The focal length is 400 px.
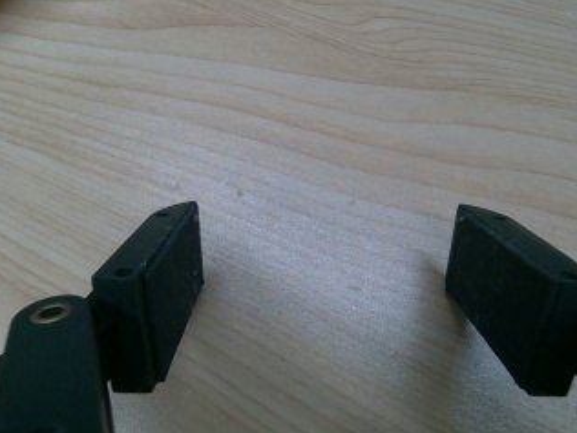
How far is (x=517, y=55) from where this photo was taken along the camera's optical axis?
14.4cm

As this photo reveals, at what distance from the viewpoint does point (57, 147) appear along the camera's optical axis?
0.127m

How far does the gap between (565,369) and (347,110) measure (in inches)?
3.76

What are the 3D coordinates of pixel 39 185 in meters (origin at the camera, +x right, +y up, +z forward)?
(-0.075, 0.009, 0.120)

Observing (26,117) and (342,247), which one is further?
(26,117)

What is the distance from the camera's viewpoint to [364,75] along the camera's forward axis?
14.0 cm

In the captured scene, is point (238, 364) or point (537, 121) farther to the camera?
point (537, 121)

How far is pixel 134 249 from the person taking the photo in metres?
0.069

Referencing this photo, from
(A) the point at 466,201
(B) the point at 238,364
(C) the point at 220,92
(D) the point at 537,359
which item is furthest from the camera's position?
(C) the point at 220,92

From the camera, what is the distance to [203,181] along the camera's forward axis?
0.120 meters

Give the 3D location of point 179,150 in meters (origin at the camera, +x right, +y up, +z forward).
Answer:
(-0.034, 0.021, 0.126)

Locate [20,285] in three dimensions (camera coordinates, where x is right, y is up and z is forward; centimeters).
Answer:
(-7.1, -1.8, 10.5)

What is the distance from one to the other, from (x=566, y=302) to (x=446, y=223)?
54 mm

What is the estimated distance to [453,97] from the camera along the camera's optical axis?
5.32 inches

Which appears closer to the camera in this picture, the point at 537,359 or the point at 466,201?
the point at 537,359

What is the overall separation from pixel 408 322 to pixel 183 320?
55mm

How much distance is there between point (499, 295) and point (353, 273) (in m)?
0.040

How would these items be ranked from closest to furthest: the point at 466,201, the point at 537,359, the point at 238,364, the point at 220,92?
1. the point at 537,359
2. the point at 238,364
3. the point at 466,201
4. the point at 220,92

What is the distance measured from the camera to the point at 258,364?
0.312 ft

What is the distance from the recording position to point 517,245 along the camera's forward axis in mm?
70

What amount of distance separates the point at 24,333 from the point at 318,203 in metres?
0.078

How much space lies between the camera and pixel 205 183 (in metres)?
0.120

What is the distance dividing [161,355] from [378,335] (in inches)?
2.11
